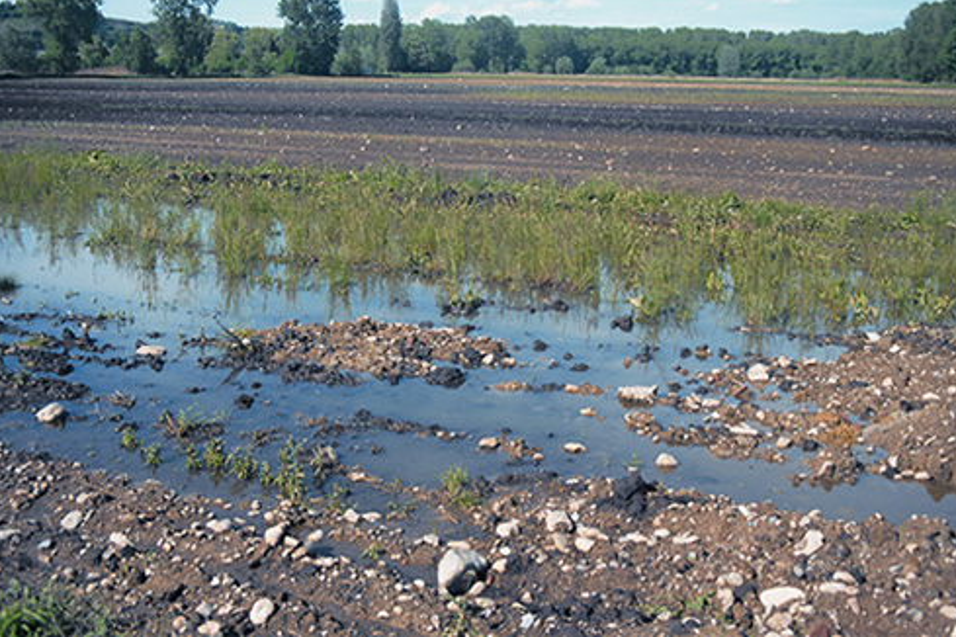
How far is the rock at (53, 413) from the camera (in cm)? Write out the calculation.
Endpoints: (35, 413), (67, 413)
Physical span ≈ 26.5 cm
Span in the image = 67 - 35 = 32 px
Focal length ≈ 900 px
Depth = focal length × physical span / span in the image = 900 × 26.5 / 32 = 745.3 cm
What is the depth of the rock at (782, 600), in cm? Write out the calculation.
Endpoints: (760, 603), (802, 590)
Physical span ≈ 23.0 cm
Span in the image = √((802 - 760)² + (603 - 590)²) = 44 px
Depth = focal length × physical span / span in the image = 900 × 23.0 / 44 = 470.5 cm
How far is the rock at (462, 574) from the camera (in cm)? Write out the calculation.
Endpoints: (436, 570), (487, 570)
Physical span ≈ 28.2 cm
Span in the image = 487 - 436 = 51 px
Depth = focal length × physical span / span in the image = 900 × 28.2 / 51 = 497.6 cm
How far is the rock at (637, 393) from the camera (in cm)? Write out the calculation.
Endpoints: (617, 395), (657, 395)
Physical span ≈ 35.0 cm
Span in the image = 657 - 617 = 40 px
Depth = focal length × physical span / span in the image = 900 × 35.0 / 40 = 787.5 cm
